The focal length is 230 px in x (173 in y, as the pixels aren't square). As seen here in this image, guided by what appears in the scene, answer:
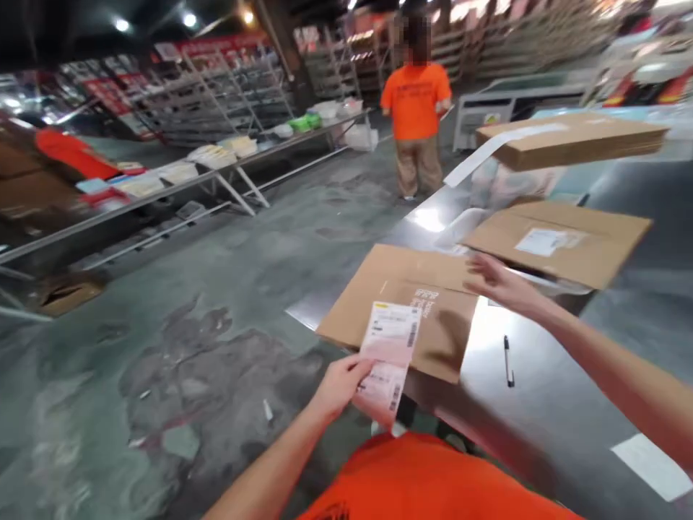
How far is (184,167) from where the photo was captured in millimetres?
2091

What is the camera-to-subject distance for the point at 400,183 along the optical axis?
2.240 metres

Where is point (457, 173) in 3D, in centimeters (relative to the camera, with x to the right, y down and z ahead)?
(37.9, -38.9, 76.1)

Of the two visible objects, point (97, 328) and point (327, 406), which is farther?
point (97, 328)

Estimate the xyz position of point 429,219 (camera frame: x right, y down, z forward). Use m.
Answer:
(0.396, -0.253, 1.073)

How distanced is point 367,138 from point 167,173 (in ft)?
8.778

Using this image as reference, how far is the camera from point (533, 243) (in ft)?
1.840

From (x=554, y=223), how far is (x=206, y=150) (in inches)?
109.74

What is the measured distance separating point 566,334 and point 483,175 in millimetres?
763

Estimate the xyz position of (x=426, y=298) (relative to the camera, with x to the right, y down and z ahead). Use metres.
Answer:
(0.188, 0.118, 0.523)

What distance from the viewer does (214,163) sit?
220.7 centimetres

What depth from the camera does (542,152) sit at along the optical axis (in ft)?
1.896

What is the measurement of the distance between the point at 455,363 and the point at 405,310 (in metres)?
0.190

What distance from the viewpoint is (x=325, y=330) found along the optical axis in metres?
0.537

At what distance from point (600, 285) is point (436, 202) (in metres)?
0.826

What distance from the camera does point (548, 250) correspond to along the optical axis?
538 mm

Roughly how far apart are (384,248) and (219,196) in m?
3.583

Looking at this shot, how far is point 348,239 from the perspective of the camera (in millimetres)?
2027

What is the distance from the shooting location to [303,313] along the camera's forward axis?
63.30 inches
